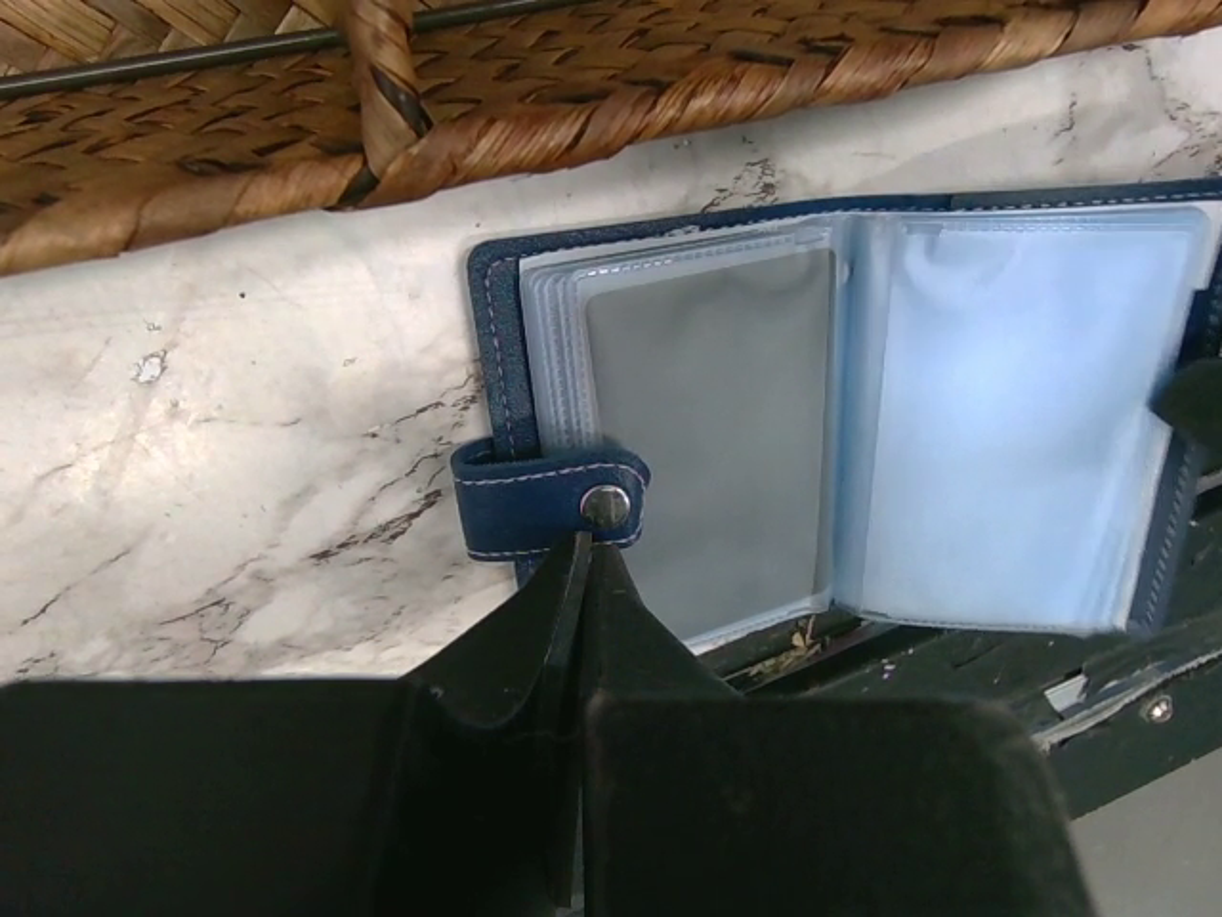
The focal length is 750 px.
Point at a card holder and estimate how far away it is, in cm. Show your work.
Position in the image: (881, 402)
Edge pixels: (844, 202), (864, 614)
Size in pixels = sqrt((864 - 844)^2 + (614 - 202)^2) = 412 px
Actual size: about 9.7 cm
Distance from the camera = focal length * actual size / size in pixels = 750 * 9.7 / 412 = 17.7 cm
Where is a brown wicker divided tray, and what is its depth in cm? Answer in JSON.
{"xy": [163, 119], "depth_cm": 9.5}
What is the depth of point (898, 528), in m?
0.174
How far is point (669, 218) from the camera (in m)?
0.150
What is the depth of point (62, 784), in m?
0.031
